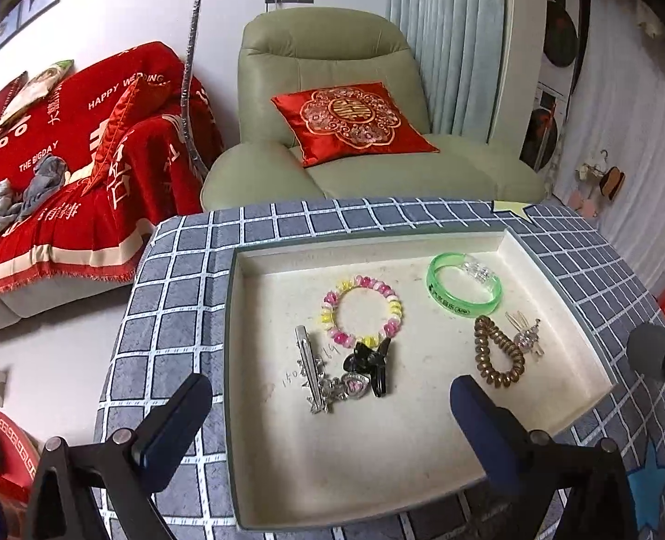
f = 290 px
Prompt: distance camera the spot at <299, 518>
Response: About 4.5 inches from the camera.

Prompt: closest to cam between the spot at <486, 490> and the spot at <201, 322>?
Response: The spot at <486, 490> is nearer the lens.

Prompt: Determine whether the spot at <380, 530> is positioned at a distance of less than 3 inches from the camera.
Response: no

